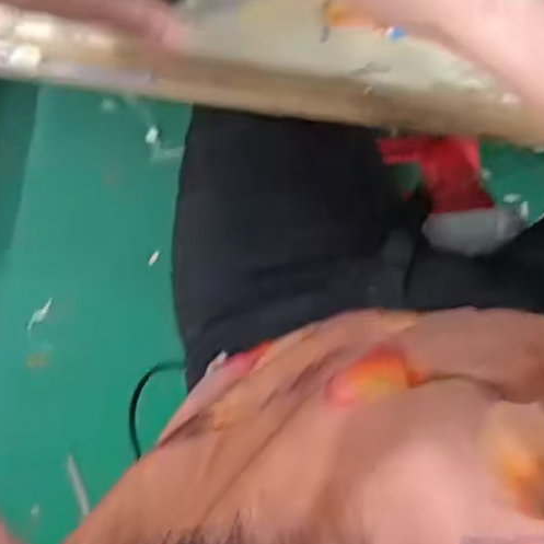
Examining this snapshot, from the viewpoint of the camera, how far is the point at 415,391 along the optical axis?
268mm

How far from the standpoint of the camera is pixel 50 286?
115.8cm

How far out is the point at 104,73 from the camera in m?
0.42

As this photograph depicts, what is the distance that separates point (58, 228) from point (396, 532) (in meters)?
1.00

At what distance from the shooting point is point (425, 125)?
400 millimetres

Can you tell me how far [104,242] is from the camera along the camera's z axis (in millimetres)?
1128

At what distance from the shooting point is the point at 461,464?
22.8 cm

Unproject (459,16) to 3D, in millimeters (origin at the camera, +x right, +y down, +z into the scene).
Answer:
(83, -114, 252)

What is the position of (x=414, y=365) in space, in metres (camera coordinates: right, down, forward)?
(0.066, 0.040, 0.286)

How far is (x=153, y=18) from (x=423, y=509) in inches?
10.20

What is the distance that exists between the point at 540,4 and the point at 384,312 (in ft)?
0.63

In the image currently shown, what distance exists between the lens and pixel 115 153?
1.07 metres

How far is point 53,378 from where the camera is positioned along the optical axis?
1165 millimetres

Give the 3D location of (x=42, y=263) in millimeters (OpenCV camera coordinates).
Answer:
(-360, -32, 1149)

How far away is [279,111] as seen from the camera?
438 millimetres
